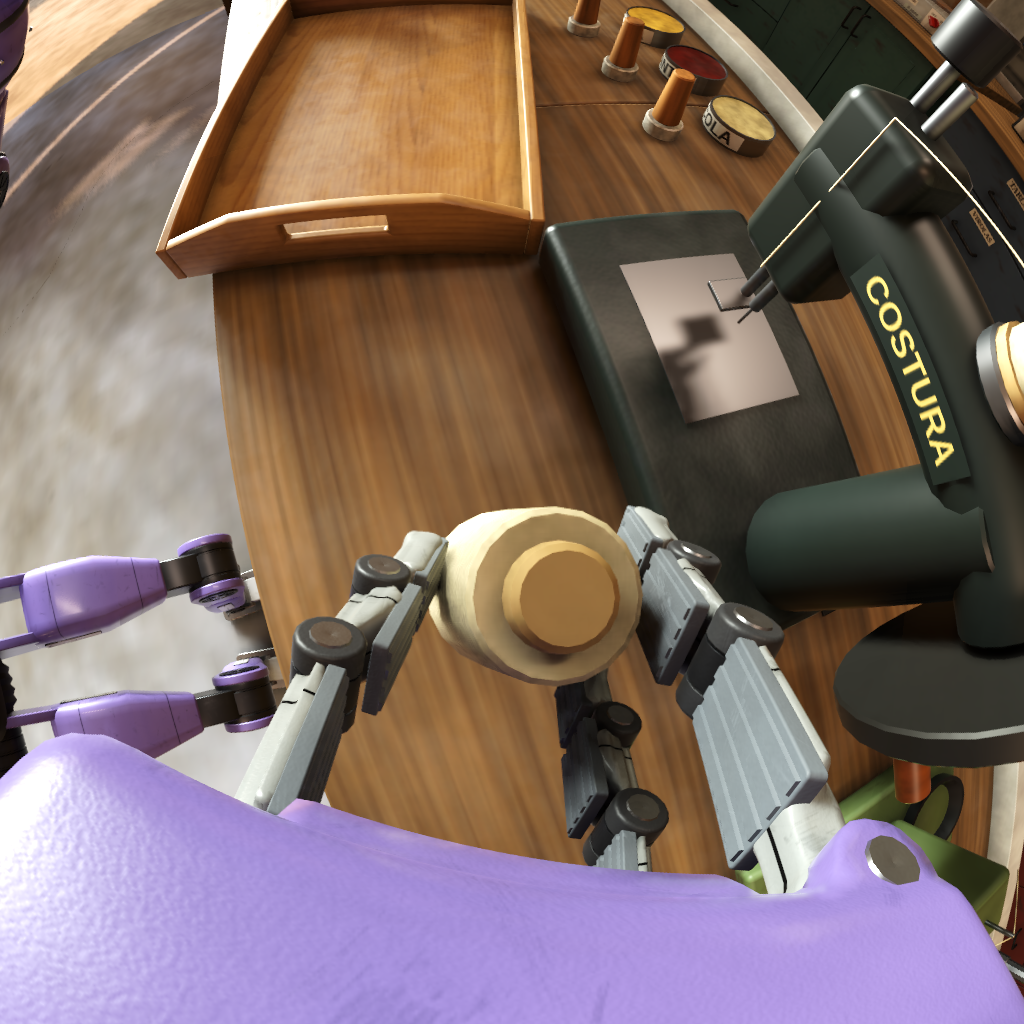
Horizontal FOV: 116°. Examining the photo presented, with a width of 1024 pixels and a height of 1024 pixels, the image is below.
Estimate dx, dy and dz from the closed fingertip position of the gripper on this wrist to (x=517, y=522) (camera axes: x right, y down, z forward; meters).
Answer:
(0.000, -0.028, -0.045)

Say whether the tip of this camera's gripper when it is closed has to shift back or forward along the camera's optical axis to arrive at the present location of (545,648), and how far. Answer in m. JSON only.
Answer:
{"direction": "back", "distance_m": 0.057}

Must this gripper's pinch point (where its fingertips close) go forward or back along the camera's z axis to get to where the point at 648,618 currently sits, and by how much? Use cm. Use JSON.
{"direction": "back", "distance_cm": 3.4}

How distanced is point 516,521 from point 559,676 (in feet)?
0.10

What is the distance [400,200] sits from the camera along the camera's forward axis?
296 millimetres

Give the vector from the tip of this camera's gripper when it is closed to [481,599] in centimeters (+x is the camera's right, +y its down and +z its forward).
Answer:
(-0.6, -1.4, -4.8)

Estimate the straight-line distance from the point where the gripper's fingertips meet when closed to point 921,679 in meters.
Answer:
0.17

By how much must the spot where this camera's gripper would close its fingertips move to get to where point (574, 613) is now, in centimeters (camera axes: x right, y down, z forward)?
(1.0, -1.3, -5.7)

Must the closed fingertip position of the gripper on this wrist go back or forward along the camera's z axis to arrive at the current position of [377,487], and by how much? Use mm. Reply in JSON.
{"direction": "forward", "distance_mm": 187}

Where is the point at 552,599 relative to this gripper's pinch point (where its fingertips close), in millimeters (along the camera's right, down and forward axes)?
(6, -15, -57)

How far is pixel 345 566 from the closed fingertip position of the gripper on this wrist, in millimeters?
210

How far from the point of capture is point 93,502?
110.6 centimetres

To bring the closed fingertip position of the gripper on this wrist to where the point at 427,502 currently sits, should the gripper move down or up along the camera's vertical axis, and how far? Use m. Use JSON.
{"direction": "up", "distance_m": 0.037}

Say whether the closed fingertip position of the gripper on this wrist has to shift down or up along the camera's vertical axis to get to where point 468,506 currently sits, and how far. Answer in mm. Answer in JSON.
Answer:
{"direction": "up", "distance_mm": 34}

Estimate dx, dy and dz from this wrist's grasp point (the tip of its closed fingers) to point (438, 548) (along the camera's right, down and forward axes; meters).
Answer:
(-0.023, -0.020, 0.006)

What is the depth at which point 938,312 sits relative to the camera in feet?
0.42

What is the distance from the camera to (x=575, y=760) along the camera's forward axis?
127 millimetres

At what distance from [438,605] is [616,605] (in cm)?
8.9

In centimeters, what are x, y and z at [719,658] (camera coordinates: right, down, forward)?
(3.8, 2.7, 8.5)

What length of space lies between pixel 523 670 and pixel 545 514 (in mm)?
31
